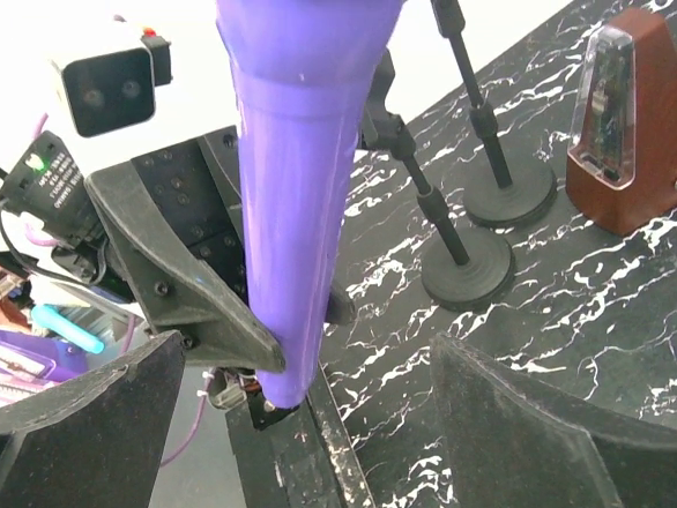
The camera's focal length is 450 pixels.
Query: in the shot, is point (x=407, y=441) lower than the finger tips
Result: yes
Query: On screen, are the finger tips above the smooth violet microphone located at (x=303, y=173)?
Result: no
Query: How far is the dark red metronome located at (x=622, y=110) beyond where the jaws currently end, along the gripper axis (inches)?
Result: 11.0
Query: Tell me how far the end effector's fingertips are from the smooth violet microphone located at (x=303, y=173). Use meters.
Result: 0.056
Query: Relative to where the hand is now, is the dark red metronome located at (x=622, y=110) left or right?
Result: right
